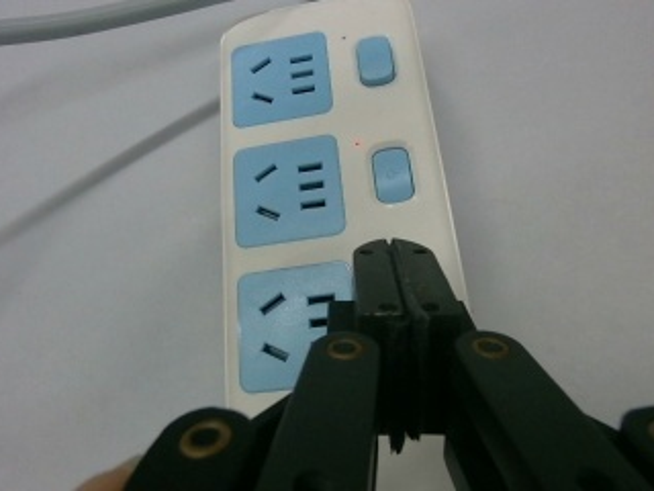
how wide the blue rocker switch at column 391, row 174 is? No need to be exact. Don't use digits.
one centimetre
Estimate the distance between the camera and the blue rocker switch at column 391, row 174. No need to be exact. Don't use digits.
fourteen centimetres
